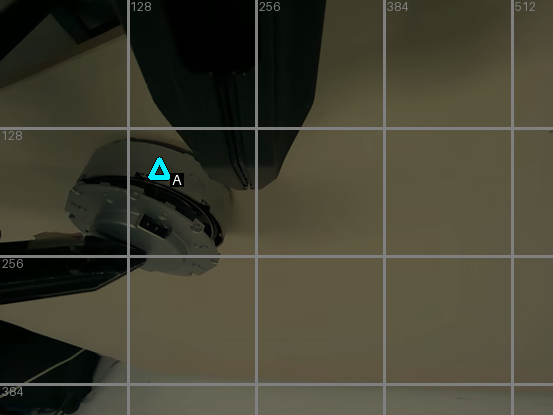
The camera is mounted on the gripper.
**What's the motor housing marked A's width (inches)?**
approximately 3.1 inches

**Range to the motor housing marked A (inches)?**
approximately 7.0 inches

